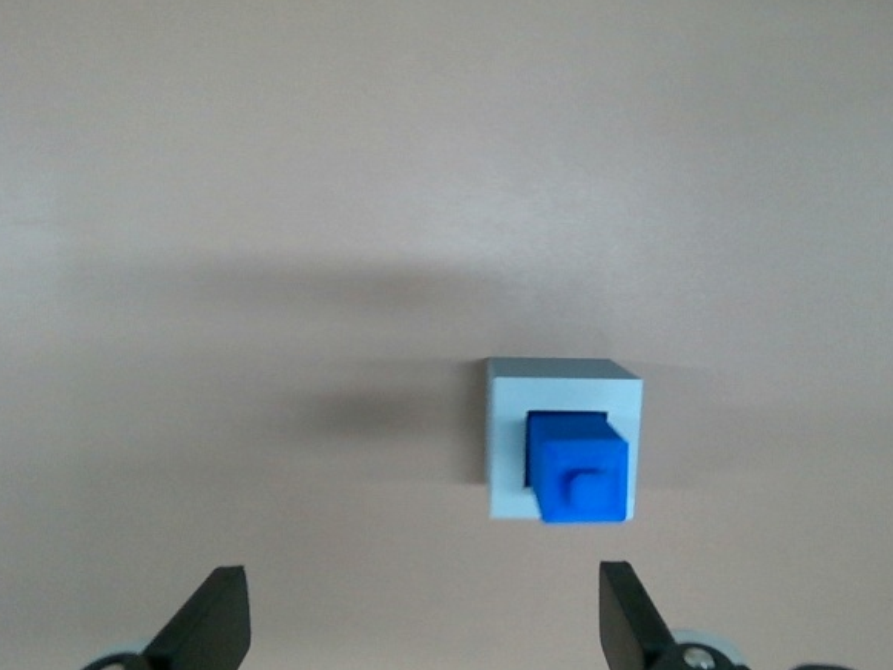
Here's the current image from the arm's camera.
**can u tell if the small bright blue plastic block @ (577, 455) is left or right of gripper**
right

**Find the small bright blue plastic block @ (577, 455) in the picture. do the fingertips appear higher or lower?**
lower

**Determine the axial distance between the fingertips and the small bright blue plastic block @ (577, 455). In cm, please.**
15.5 cm

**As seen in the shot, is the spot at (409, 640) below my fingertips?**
yes

